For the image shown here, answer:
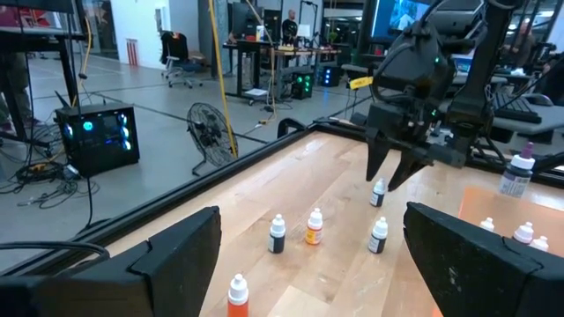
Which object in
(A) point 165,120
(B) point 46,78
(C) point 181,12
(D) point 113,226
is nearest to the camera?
(D) point 113,226

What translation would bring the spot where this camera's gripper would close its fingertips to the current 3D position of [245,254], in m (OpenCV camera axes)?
(-0.058, 0.094, 0.239)

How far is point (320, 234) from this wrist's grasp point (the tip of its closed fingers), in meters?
0.28

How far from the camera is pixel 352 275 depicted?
1.084 ft

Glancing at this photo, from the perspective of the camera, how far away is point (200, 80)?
481.5cm

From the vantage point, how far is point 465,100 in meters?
0.58

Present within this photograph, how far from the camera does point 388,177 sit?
576 millimetres

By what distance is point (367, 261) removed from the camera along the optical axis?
1.154ft

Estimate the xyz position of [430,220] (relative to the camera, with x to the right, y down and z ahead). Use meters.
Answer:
(0.045, 0.018, 0.088)

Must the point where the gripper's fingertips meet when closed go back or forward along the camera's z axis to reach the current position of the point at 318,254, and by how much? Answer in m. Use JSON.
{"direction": "forward", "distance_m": 0.247}

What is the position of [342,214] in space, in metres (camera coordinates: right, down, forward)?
(0.090, 0.082, 0.443)

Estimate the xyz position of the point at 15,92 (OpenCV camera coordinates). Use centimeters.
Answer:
(-204.5, -52.3, 214.8)

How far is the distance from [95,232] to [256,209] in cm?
21.0

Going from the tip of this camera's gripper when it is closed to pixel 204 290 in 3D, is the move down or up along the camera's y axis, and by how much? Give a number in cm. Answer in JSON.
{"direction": "down", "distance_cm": 2.1}

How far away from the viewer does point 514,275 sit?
6.0 centimetres

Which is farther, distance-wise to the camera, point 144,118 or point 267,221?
point 144,118

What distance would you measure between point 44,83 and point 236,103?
2.47 meters

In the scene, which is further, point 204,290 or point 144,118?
point 144,118

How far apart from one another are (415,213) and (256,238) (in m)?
0.30

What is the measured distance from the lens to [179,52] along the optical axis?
461.1cm

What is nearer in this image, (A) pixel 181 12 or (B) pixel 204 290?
(B) pixel 204 290

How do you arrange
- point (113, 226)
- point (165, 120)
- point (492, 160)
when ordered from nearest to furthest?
point (113, 226) → point (492, 160) → point (165, 120)

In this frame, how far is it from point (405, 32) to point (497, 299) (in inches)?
14.69

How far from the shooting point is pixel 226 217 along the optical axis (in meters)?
0.41

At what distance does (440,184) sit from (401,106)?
10.51 inches

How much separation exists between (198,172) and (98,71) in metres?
4.04

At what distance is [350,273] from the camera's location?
0.33 meters
